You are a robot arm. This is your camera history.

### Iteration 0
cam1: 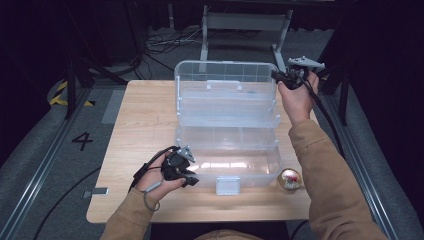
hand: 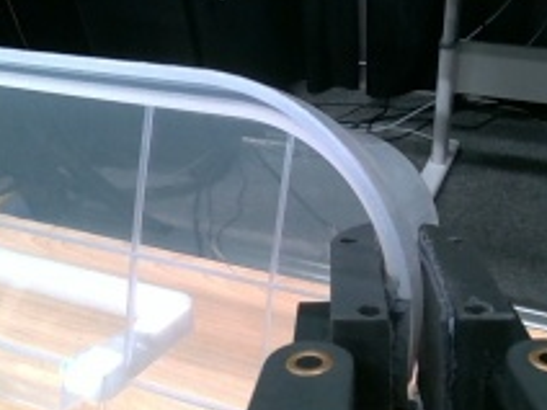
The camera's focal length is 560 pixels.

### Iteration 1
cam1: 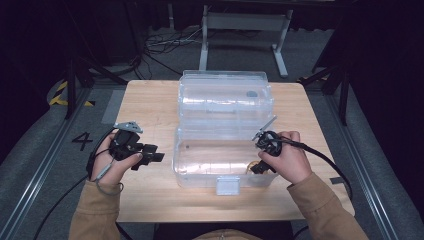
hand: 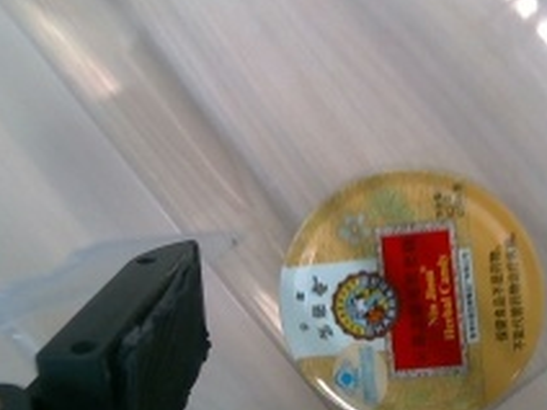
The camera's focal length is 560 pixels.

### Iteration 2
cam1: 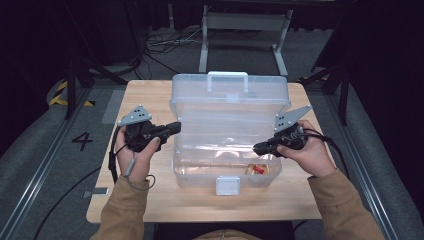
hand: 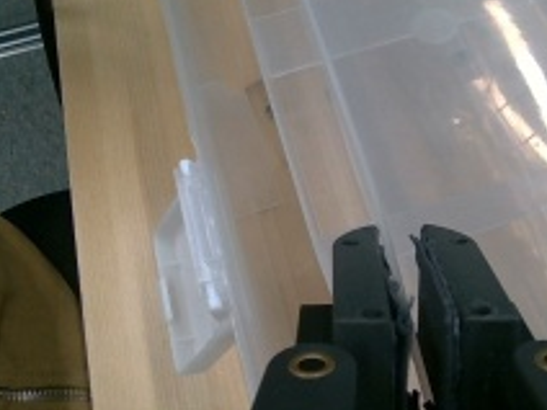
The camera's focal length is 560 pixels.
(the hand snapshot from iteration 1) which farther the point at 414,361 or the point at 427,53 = The point at 427,53.
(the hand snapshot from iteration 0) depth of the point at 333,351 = 0.07 m.
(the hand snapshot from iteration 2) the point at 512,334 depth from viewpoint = 0.07 m.
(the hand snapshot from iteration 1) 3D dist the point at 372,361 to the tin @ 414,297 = 0.02 m.
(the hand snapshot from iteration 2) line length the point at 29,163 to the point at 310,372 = 1.20 m.
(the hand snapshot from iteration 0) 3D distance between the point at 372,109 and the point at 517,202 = 0.68 m.
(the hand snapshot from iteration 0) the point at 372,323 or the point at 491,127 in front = The point at 372,323.
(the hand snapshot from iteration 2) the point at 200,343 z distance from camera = 0.21 m.
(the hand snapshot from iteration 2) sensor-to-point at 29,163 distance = 1.17 m.
